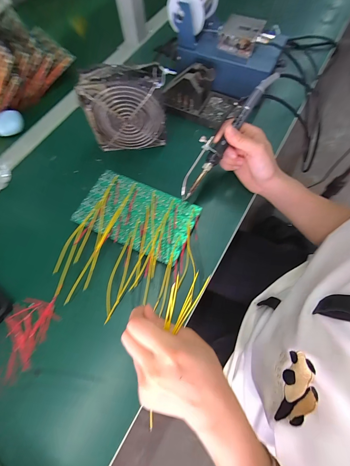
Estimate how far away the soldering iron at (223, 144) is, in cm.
32.1
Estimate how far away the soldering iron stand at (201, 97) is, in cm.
41.3
